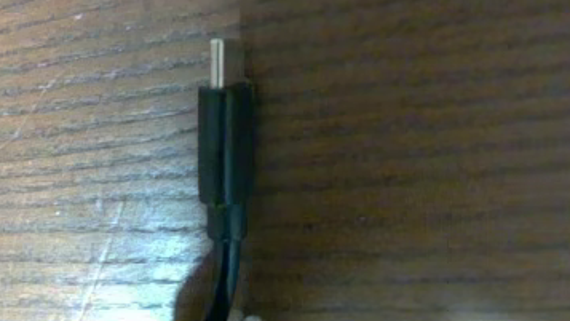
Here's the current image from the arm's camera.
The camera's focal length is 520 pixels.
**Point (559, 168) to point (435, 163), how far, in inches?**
0.7 inches

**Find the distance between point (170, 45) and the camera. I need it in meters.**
0.085 meters

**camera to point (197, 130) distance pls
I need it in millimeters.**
87 millimeters

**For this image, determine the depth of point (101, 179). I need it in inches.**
3.6 inches

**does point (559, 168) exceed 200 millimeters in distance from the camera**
no

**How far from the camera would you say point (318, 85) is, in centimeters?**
8.3 centimeters

